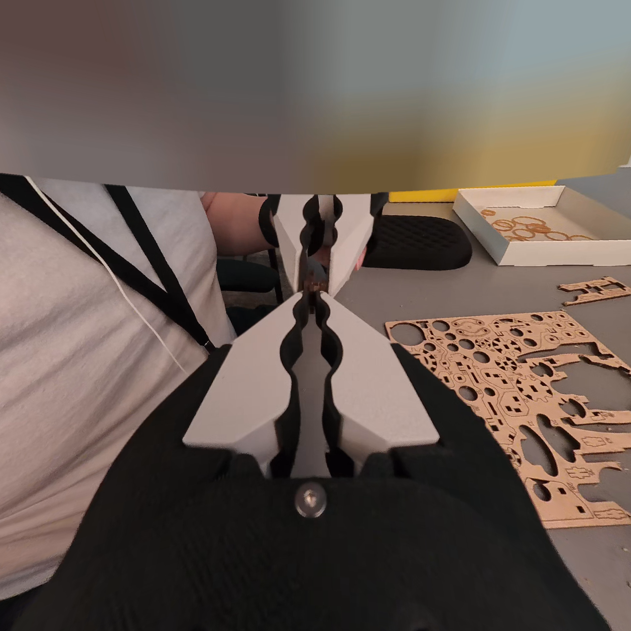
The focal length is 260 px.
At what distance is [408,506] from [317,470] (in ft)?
0.460

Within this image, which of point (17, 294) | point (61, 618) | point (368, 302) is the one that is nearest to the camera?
point (61, 618)

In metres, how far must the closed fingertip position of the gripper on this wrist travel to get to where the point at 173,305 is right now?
0.131

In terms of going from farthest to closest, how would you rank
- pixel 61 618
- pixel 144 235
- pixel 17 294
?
pixel 144 235, pixel 17 294, pixel 61 618

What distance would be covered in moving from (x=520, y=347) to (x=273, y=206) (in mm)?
239

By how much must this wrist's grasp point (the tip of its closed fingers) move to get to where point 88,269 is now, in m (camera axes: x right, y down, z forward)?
(-0.134, -0.015, 0.006)

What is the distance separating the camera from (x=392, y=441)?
0.064 m

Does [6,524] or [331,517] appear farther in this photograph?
[6,524]

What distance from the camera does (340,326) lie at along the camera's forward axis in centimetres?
10.5

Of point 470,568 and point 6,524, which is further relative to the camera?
point 6,524

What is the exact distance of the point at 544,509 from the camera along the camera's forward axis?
0.149 m

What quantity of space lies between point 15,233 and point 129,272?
54 mm

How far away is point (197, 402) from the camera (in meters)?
0.074

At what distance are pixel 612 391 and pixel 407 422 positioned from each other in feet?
0.806

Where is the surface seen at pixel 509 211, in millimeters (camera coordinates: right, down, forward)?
(325, -174, 443)

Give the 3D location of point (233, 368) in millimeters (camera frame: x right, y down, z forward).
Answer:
(-26, 17, 85)

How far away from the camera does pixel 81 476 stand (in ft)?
0.582

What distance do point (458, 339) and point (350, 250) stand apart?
5.97 inches

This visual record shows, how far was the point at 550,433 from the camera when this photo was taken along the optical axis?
0.183 meters

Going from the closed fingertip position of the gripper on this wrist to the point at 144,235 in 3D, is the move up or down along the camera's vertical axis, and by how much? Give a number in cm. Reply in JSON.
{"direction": "up", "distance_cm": 4.7}

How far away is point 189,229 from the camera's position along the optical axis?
253 mm

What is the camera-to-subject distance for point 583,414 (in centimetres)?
19.0

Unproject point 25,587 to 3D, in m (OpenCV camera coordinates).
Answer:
(-0.231, 0.216, 0.211)

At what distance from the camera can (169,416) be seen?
70mm

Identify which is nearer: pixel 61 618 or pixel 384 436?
pixel 61 618

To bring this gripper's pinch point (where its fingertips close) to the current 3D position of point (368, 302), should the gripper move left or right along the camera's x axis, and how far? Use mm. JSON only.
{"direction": "right", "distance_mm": 61}

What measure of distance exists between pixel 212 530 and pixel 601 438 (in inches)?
9.67
